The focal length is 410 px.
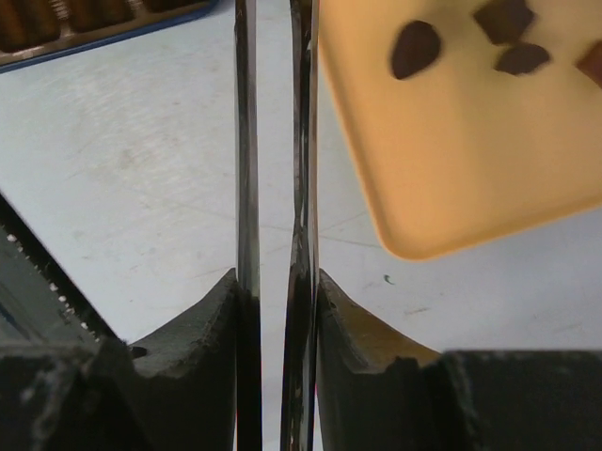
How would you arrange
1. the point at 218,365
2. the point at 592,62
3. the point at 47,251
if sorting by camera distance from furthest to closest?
the point at 47,251 > the point at 592,62 > the point at 218,365

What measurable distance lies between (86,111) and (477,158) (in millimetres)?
281

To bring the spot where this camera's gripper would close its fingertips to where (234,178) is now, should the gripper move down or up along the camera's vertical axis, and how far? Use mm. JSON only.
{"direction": "up", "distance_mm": 54}

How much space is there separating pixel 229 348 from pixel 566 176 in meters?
0.304

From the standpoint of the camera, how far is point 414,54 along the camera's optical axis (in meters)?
0.247

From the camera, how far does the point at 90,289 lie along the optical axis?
0.345 metres

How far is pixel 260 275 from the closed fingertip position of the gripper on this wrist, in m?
0.198

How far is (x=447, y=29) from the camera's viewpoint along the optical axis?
0.849 ft

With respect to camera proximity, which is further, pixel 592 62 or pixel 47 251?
pixel 47 251

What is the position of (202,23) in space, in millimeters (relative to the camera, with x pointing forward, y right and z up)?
(252, -62, 128)

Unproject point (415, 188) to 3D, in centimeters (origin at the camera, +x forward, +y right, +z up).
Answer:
(30.9, 8.5, 2.8)

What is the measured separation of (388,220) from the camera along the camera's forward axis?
0.320 meters

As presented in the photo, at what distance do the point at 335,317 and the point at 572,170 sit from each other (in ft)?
0.955

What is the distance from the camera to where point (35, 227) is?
314 mm

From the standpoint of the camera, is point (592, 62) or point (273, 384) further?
point (273, 384)

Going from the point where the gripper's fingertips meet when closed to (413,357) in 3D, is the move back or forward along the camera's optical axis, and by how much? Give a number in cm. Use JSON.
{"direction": "back", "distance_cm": 8.1}

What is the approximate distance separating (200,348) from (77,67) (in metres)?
0.258

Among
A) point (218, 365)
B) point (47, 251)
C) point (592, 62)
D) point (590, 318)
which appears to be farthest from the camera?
point (590, 318)

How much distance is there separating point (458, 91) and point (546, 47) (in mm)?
58

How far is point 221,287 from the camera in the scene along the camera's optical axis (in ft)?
0.392

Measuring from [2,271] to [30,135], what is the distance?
0.427ft

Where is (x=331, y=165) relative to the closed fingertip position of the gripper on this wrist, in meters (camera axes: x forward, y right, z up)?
(0.151, 0.032, 0.062)

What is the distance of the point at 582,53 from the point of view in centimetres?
26.9

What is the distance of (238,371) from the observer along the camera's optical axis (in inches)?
4.63

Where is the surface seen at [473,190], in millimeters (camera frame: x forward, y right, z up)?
(312, 129, 26)

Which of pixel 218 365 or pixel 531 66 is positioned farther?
pixel 531 66

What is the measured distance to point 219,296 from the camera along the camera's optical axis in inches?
4.35
